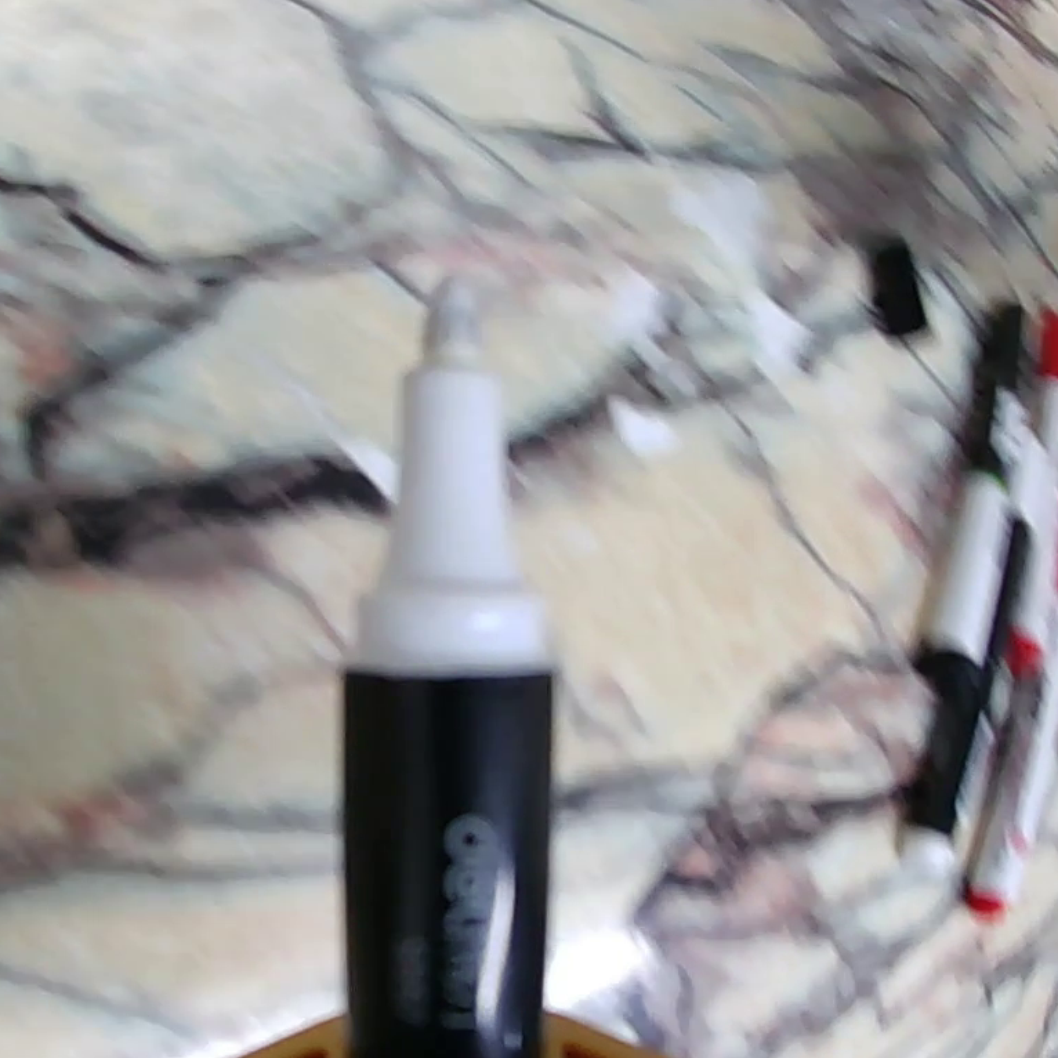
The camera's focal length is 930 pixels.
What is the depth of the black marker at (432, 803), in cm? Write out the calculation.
True span ≈ 1.3 cm
Edges: (344, 802), (550, 806)
Span in pixels = sqrt((550 - 344)^2 + (806 - 802)^2) = 206 px
Distance = focal length * true span / span in pixels = 930 * 1.3 / 206 = 5.9 cm
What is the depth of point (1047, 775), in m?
0.237
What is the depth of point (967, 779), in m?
0.221
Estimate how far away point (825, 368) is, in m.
0.230
